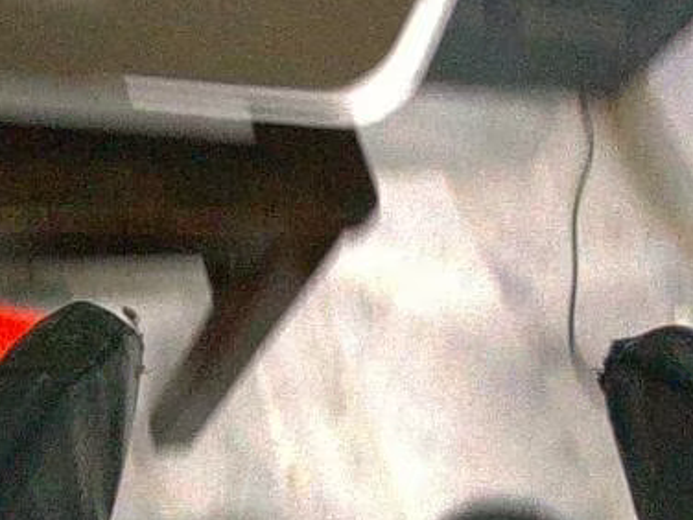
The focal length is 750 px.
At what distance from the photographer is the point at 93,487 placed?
0.08 meters

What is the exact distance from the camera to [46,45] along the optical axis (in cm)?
23.6

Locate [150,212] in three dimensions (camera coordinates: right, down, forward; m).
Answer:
(-0.088, -0.021, 0.333)

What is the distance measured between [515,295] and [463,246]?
101mm

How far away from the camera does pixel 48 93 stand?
25.0 cm

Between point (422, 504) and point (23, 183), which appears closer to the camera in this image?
point (23, 183)

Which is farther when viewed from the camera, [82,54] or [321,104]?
[321,104]

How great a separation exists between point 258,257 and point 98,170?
12.7cm

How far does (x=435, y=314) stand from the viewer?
98.0 centimetres

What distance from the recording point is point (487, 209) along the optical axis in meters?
1.14

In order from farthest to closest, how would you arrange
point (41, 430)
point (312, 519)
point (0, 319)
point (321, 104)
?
point (312, 519), point (0, 319), point (321, 104), point (41, 430)

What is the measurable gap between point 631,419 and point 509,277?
1.00 meters

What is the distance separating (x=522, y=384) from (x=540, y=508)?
0.16 meters

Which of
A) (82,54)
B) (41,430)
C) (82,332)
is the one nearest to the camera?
(41,430)

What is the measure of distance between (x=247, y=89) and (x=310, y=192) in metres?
0.11

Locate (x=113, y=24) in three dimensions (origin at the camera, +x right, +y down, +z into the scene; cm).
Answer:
(-7.4, -7.4, 23.9)

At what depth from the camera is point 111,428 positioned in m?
0.09

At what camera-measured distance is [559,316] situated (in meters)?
1.09

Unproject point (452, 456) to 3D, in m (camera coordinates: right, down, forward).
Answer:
(0.125, 0.233, 0.878)

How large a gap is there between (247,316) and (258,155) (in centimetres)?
15.5

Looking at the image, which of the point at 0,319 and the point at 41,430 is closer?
the point at 41,430

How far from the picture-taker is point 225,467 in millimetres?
751

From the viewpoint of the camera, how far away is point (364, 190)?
0.39m
